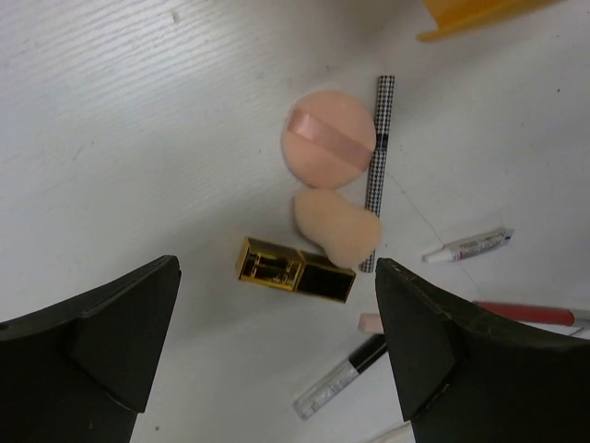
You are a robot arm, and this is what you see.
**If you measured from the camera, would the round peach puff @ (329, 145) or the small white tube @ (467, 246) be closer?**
Going with the round peach puff.

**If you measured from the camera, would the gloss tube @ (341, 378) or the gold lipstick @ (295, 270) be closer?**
Going with the gold lipstick.

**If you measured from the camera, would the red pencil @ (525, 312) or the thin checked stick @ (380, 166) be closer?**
Going with the thin checked stick.

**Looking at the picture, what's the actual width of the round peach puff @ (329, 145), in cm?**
I'd estimate 5.7 centimetres.

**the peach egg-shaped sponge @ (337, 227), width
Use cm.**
3.4 centimetres wide.

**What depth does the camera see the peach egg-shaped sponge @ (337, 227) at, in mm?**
218 millimetres, roughly.

